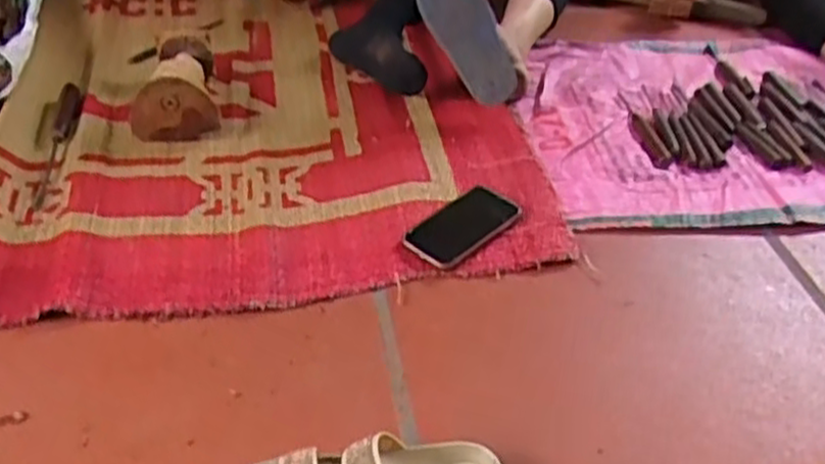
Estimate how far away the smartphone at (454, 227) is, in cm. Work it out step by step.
Edge pixels: (419, 257), (505, 197)
True size across the line of sight ≈ 12.7 cm
Size in the image = sqrt((505 - 419)^2 + (257 - 197)^2) = 105 px
Focal length ≈ 790 px
Distance from the camera = focal length * true size / size in the image = 790 * 12.7 / 105 = 95.6 cm
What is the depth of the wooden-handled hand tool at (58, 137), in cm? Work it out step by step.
Edge pixels: (70, 82), (38, 209)
True size across the line of sight ≈ 16.9 cm
Size in the image = sqrt((70 - 38)^2 + (209 - 82)^2) = 131 px
Distance from the camera = focal length * true size / size in the image = 790 * 16.9 / 131 = 101.9 cm
